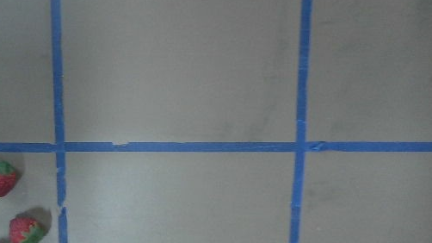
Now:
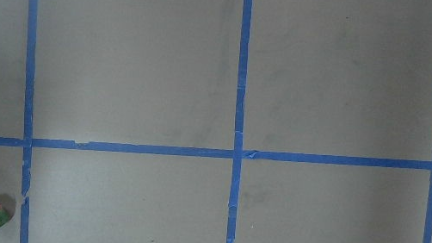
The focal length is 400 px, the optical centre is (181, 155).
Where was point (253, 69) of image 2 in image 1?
[316, 45]
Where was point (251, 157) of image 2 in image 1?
[317, 149]
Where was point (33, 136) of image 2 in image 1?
[65, 140]
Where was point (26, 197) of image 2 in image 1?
[63, 208]
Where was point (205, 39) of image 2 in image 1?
[257, 13]
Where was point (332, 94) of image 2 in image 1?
[413, 69]
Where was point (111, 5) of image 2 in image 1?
out of view
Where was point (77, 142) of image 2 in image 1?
[115, 144]
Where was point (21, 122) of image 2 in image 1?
[51, 124]
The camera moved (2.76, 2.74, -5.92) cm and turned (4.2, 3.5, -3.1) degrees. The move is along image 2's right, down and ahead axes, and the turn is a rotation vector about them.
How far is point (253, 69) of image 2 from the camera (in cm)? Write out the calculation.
In image 1: (316, 45)
Lens distortion: small
Without the rotation = (316, 45) rotated by (-4.2, -3.5, 3.1) degrees = (292, 84)
Shift in x = 292 - 253 = 39 px
Pixels from centre = 292 - 181 = 111 px
Depth = (focal length × move right - pixels from centre × move ahead) / shift = (400 × 2.76 - 111 × (-5.92)) / 39 = (1104 - (-657.12)) / 39 = 1761.12 / 39 = 45.2 cm
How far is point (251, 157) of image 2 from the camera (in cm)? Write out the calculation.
In image 1: (317, 149)
Lens distortion: small
Without the rotation = (317, 149) rotated by (-4.2, -3.5, 3.1) degrees = (290, 185)
Shift in x = 290 - 251 = 39 px
Pixels from centre = 290 - 181 = 109 px
Depth = (focal length × move right - pixels from centre × move ahead) / shift = (400 × 2.76 - 109 × (-5.92)) / 39 = (1104 - (-645.28)) / 39 = 1749.28 / 39 = 44.9 cm
